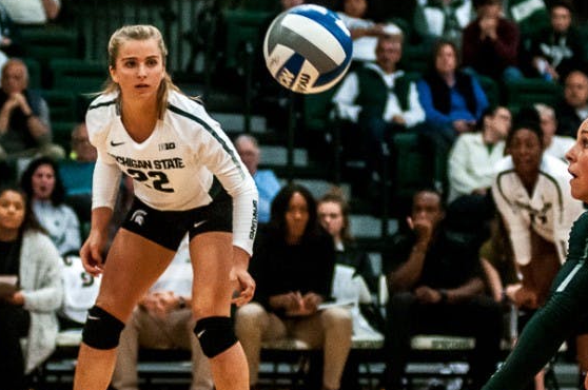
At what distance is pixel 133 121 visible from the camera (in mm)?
6298

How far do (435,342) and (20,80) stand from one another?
3530 mm

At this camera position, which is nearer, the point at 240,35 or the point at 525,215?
the point at 525,215

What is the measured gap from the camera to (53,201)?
11.0 metres

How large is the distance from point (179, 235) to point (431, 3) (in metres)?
8.09

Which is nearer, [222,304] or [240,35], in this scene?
[222,304]

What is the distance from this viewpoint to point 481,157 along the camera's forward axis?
1220cm

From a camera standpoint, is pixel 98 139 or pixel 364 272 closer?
pixel 98 139

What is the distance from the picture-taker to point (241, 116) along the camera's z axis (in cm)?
1387

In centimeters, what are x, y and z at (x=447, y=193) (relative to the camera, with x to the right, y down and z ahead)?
(112, -1, 1238)

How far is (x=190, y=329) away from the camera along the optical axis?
1045cm

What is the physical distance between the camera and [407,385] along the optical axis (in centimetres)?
1119

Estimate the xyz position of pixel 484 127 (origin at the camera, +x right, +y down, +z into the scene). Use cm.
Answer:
(138, -49, 1230)

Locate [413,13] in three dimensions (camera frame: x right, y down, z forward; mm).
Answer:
(1091, -1658, 15420)

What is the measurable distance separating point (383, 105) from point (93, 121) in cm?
661

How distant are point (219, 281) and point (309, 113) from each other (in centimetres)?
692

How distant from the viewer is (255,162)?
1124 centimetres

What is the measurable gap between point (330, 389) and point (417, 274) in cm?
99

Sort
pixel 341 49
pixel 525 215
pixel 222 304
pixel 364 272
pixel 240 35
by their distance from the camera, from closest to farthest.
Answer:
1. pixel 222 304
2. pixel 341 49
3. pixel 525 215
4. pixel 364 272
5. pixel 240 35

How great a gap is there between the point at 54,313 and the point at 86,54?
495 centimetres

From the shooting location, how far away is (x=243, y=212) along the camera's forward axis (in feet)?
20.7

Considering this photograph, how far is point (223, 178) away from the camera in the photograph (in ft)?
20.7

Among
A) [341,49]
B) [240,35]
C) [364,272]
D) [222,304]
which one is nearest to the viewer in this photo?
[222,304]
